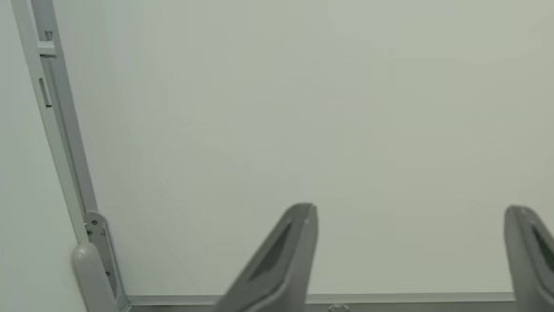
[INFO] point (462, 204) observed depth: 67.0 cm
[INFO] farther one between point (279, 160) and point (20, 70): Point (279, 160)
[INFO] viewer distance to point (221, 138): 68.1 cm
[INFO] camera depth of point (68, 269): 61.9 cm
[INFO] dist point (68, 269) to point (221, 138): 24.2 cm
[INFO] point (279, 160) → point (381, 165) length: 14.4 cm
[INFO] Euclidean point (87, 214)–point (20, 70): 25.7 cm
